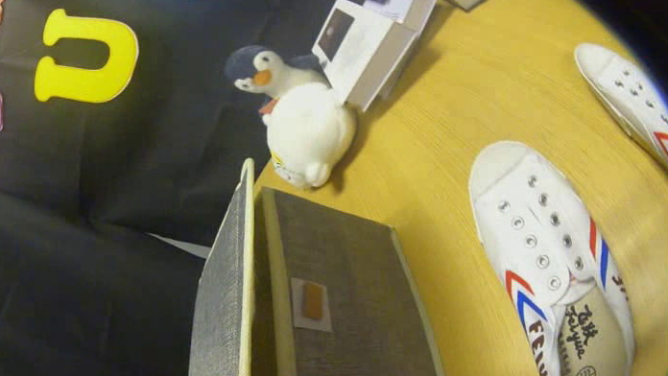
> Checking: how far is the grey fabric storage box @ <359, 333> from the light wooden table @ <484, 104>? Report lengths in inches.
11.8 inches
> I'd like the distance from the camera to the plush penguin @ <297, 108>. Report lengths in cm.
47.9 centimetres
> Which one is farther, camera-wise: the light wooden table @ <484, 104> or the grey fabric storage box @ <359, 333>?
the light wooden table
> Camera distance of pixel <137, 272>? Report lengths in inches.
33.5 inches
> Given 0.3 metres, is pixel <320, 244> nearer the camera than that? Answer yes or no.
yes
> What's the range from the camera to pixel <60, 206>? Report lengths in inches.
33.8 inches
